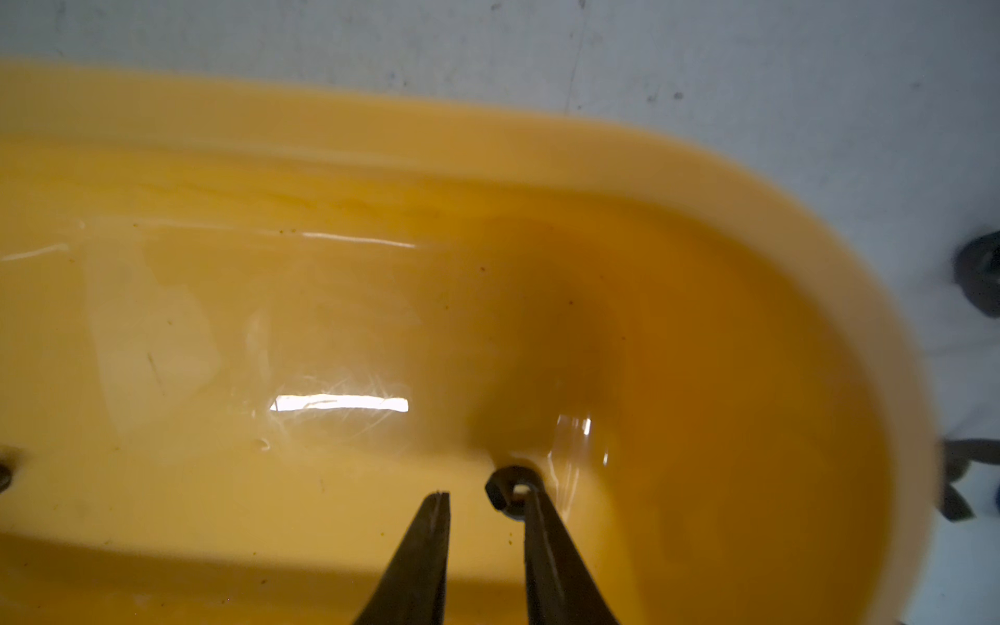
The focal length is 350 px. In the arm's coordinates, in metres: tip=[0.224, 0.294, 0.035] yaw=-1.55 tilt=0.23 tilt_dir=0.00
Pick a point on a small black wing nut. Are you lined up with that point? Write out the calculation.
Small black wing nut: at (495, 489)
Where the gripper would land: (493, 470)
Gap right in the picture ≈ 0.001 m
Gap up in the picture ≈ -0.005 m
Picture right, in the arm's axes = (cos(yaw), sin(yaw)) = (cos(-1.55), sin(-1.55)) = (0.021, -1.000)
Picture up, in the arm's axes = (-sin(yaw), cos(yaw)) = (1.000, 0.021)
Move = gap right * picture right + gap up * picture up = 0.001 * (0.021, -1.000) + (-0.005) * (1.000, 0.021) = (-0.005, -0.001) m
Goal = tip + move = (0.224, 0.294) + (-0.005, -0.001) = (0.219, 0.293) m
Length of the move = sqrt((-0.005)^2 + (-0.001)^2) = 0.005 m
Lined up (within 0.02 m)? 0.005 < 0.02, so yes
